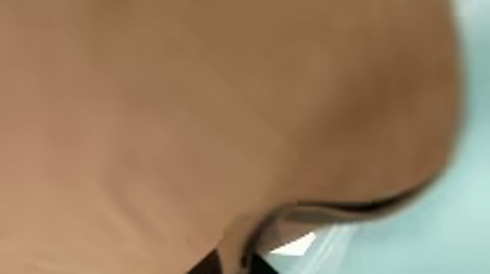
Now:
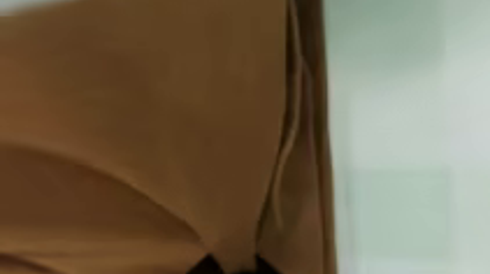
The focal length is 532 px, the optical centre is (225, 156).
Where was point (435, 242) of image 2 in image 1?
out of view
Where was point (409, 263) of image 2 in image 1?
out of view
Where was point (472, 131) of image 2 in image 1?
out of view
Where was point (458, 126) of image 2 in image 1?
out of view
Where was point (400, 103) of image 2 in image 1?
out of view
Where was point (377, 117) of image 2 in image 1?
out of view
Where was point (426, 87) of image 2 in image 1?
out of view
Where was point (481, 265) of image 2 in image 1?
out of view
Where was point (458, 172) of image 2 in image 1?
out of view
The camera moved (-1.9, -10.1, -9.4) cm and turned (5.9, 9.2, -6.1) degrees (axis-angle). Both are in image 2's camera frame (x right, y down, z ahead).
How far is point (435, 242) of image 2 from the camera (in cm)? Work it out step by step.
Same point in image 1: out of view, so can't triangulate
Depth ≈ 21.1 cm
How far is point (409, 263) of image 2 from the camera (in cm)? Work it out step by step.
Same point in image 1: out of view, so can't triangulate
Depth ≈ 22.0 cm
